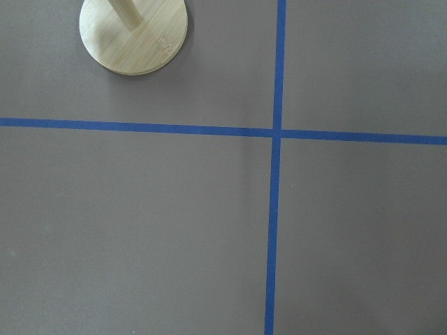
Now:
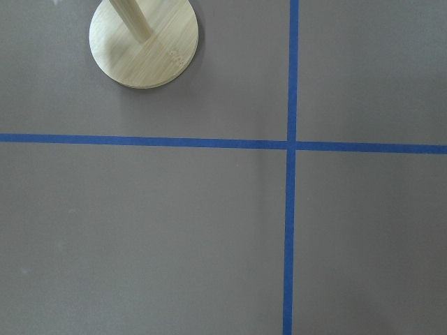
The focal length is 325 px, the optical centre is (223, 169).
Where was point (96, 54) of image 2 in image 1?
[85, 40]
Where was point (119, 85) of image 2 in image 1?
[109, 71]
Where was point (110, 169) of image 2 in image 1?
[98, 154]
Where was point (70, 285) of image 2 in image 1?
[58, 267]
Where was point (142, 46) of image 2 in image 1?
[131, 33]
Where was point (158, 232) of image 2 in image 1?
[146, 217]
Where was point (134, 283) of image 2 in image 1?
[121, 265]
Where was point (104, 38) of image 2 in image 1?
[94, 24]
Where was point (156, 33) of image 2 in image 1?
[146, 21]
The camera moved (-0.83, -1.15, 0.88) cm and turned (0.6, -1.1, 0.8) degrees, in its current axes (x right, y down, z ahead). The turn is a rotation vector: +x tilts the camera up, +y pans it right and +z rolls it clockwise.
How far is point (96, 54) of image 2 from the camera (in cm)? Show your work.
Match in image 1: (85, 40)
Lens distortion: small
With the camera's turn undone = (85, 40) rotated by (-0.6, 1.1, -0.8) degrees = (91, 47)
Disparity in y = 47 − 54 = -7 px, too small to triangulate
Depth by eye ≈ 37.6 cm
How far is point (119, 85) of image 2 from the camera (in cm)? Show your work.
Match in image 1: (109, 71)
Lens distortion: small
With the camera's turn undone = (109, 71) rotated by (-0.6, 1.1, -0.8) degrees = (115, 77)
Disparity in y = 77 − 85 = -8 px, too small to triangulate
Depth by eye ≈ 38.5 cm
